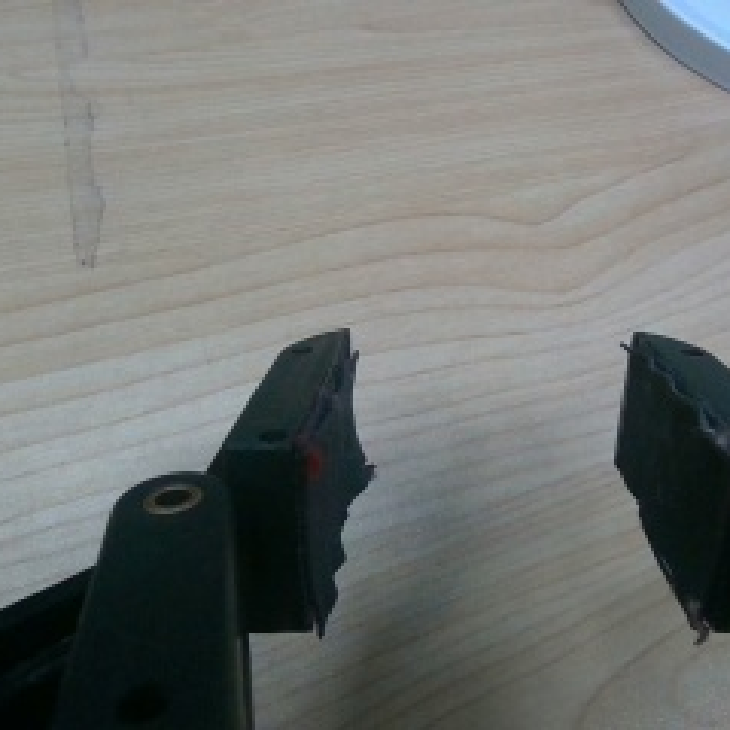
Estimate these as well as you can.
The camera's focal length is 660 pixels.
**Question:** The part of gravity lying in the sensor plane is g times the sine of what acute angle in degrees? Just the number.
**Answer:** 33

